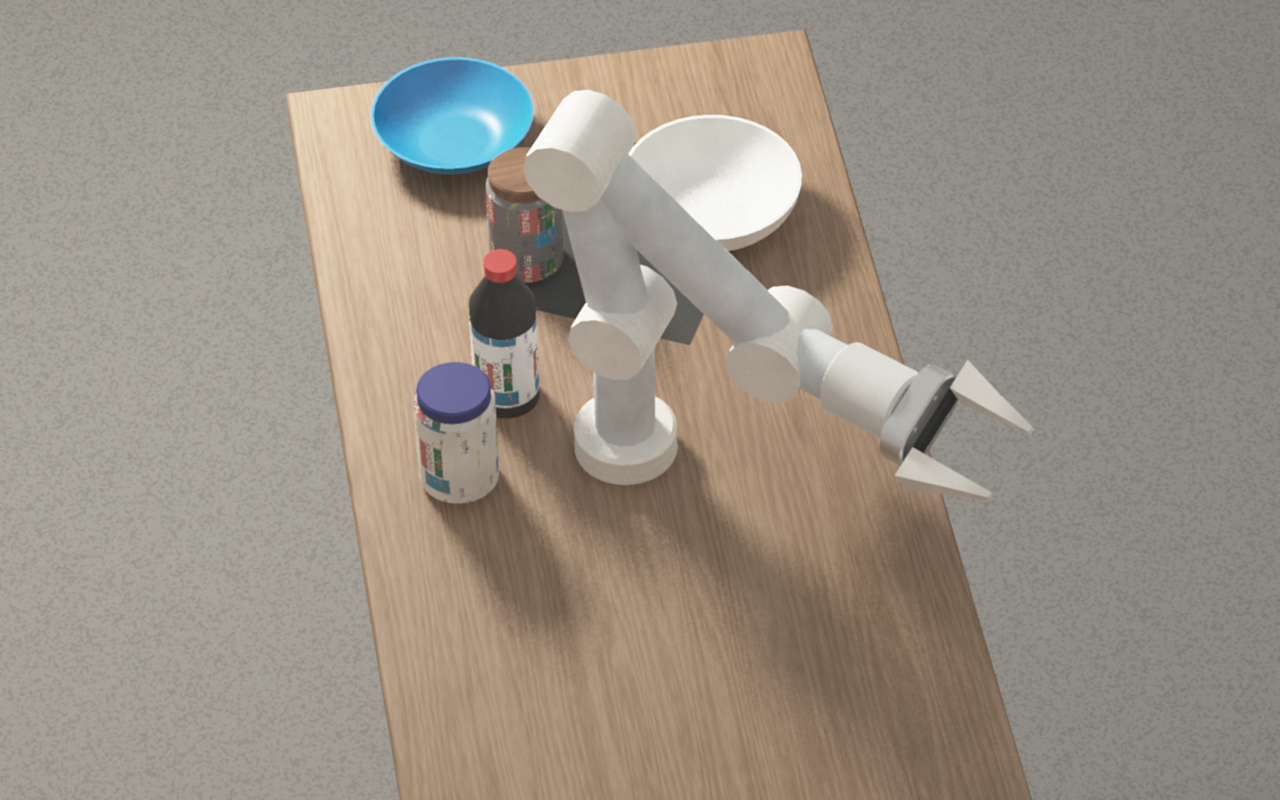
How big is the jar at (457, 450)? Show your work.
Actual span: about 13.5 cm
Edge pixels: (452, 362), (460, 502)
Span in the image = sqrt((460 - 452)^2 + (502 - 362)^2) = 140 px
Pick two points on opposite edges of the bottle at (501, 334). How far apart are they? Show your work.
Actual span: about 6.1 cm
Edge pixels: (470, 336), (536, 332)
Span in the image = sqrt((536 - 470)^2 + (336 - 332)^2) = 66 px
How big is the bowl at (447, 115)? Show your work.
Actual span: about 16.2 cm
Edge pixels: (371, 115), (532, 115)
Span in the image = 532 - 371 = 161 px
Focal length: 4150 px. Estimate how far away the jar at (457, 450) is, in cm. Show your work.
Distance from the camera = focal length * actual span / span in the image = 4150 * 13.5 / 140 = 400.2 cm
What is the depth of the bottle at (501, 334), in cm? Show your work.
Distance from the camera = focal length * actual span / span in the image = 4150 * 6.1 / 66 = 383.6 cm
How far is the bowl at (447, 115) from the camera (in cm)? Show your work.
Distance from the camera = focal length * actual span / span in the image = 4150 * 16.2 / 161 = 417.6 cm
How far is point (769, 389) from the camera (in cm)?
379.3
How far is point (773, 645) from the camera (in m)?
3.73
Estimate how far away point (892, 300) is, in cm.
526.0
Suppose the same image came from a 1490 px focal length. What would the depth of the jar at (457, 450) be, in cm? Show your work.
Distance from the camera = focal length * actual span / span in the image = 1490 * 13.5 / 140 = 143.7 cm
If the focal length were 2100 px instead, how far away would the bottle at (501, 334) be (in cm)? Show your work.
Distance from the camera = focal length * actual span / span in the image = 2100 * 6.1 / 66 = 194.1 cm
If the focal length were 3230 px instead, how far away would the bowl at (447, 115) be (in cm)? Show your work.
Distance from the camera = focal length * actual span / span in the image = 3230 * 16.2 / 161 = 325.0 cm
